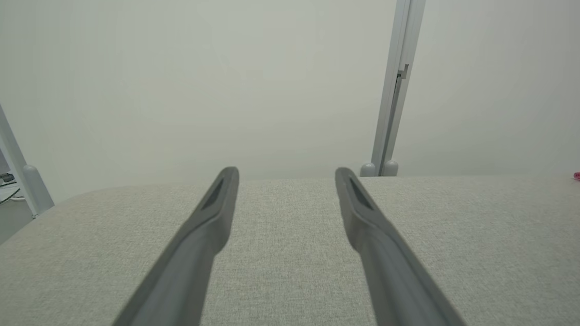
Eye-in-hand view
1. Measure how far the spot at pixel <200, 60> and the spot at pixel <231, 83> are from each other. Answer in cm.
~8.4 cm
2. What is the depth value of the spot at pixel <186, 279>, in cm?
~6.2 cm
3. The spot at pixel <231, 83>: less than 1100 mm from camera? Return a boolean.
True
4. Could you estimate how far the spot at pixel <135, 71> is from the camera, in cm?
~59.3 cm
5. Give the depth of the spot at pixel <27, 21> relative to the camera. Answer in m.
~0.538 m
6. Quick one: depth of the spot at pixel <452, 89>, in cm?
~63.0 cm
